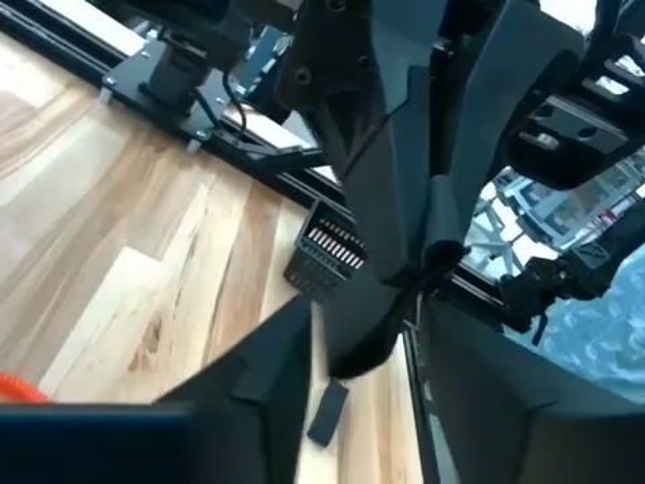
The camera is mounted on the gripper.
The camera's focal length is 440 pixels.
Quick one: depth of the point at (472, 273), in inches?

28.4 in

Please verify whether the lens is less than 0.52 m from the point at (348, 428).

yep

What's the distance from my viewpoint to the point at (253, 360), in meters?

0.071 m

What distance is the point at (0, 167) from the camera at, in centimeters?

35.0 cm

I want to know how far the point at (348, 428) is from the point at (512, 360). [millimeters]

339 mm

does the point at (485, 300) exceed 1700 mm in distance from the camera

nope

